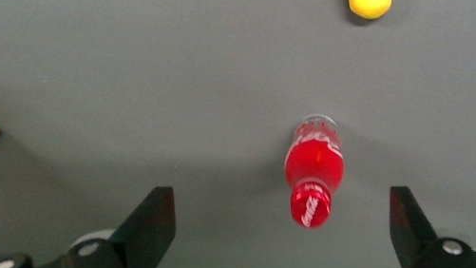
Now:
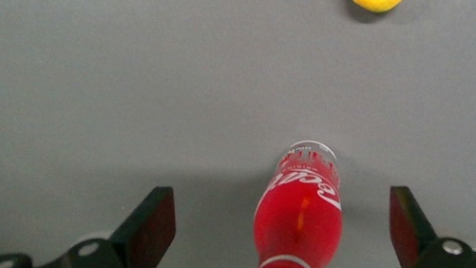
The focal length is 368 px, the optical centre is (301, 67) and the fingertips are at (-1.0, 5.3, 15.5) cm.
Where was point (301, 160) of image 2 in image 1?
[314, 127]
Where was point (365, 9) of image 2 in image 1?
[360, 16]
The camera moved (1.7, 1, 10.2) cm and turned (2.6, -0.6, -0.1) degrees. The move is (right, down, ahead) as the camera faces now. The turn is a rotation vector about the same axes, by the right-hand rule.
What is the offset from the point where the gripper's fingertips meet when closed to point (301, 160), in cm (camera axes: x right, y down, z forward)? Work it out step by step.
In image 1: (314, 127)
Lens distortion: small
Corrected for the turn = (314, 127) rotated by (-2.6, 0.6, 0.1) degrees = (318, 144)
Shift in x = 318 - 301 = 17 px
Pixels from centre = 318 - 301 = 17 px
Depth = (focal length * move right - pixels from centre * move ahead) / shift = (368 * 1.7 - 17 * 10.2) / 17 = (625.6 - 173.4) / 17 = 452.2 / 17 = 26.6 cm
Right of the camera = (x - centre x) * depth / focal length = (301 - 301) * 26.6 / 368 = 0.0 cm
Down from the camera = (y - centre y) * depth / focal length = (160 - 67) * 26.6 / 368 = 6.7 cm
Offset = (right, down, depth) - fingertips = (0.0, 6.7, 26.6) - (-1.0, 5.3, 15.5) = (1.0, 1.4, 11.1) cm
Between the fingers? no
